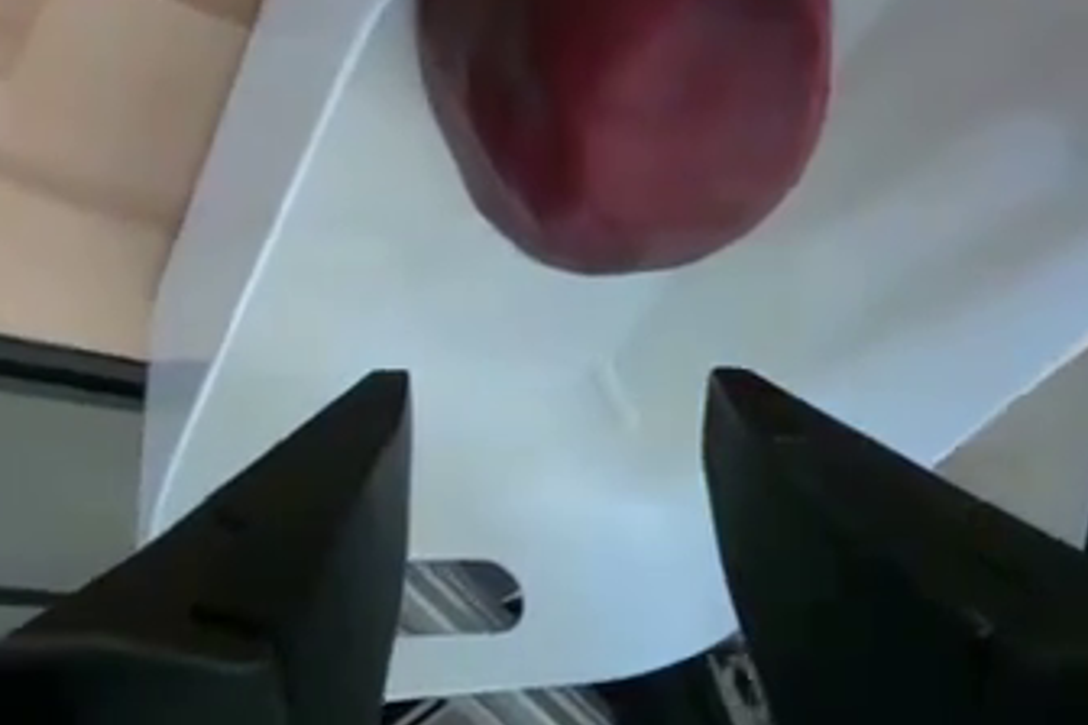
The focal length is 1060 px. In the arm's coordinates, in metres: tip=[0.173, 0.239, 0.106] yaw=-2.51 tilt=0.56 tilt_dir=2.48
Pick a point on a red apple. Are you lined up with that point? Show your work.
Red apple: pixel (636, 40)
Where the gripper would land: (483, 32)
Gap right in the image ≈ 0.020 m
Gap up in the image ≈ 0.003 m
Image right, in the arm's axes = (cos(yaw), sin(yaw)) = (cos(-2.51), sin(-2.51)) = (-0.807, -0.590)
Image up, in the arm's axes = (-sin(yaw), cos(yaw)) = (0.590, -0.807)
Move = gap right × image right + gap up × image up = 0.020 × (-0.807, -0.590) + 0.003 × (0.590, -0.807) = (-0.014, -0.014) m
Goal = tip + move = (0.173, 0.239) + (-0.014, -0.014) = (0.159, 0.225) m
Distance to move = √((-0.014)² + (-0.014)²) = 0.01980 m
Lined up (within 0.02 m)? 0.01980 < 0.02, so yes
